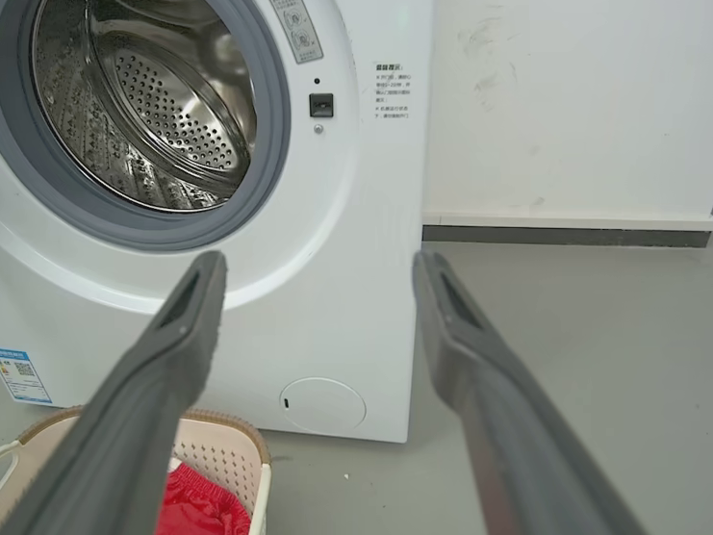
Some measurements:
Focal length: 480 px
what is distance of point (129, 286) to the camera
[a] 1024 millimeters
[b] 568 millimeters
[b] 568 millimeters
Which one is deeper in the image, point (188, 328) or point (358, 357)?
[a] point (358, 357)
[b] point (188, 328)
[a] point (358, 357)
what depth is point (20, 85) at
[a] 126 millimeters
[b] 246 millimeters
[c] 940 millimeters
[d] 481 millimeters
[d] 481 millimeters
Camera-to-point (10, 404) range?
[a] 1340 millimeters
[b] 4399 millimeters
[c] 2428 millimeters
[d] 739 millimeters
[d] 739 millimeters
